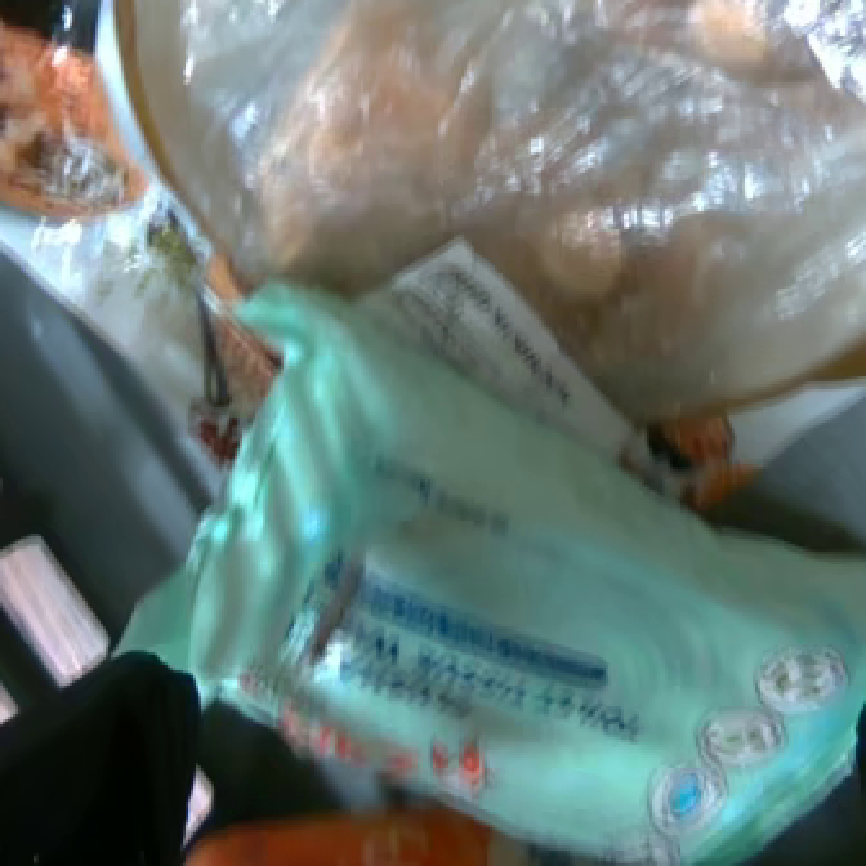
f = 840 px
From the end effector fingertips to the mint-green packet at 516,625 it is 1.6 centimetres.
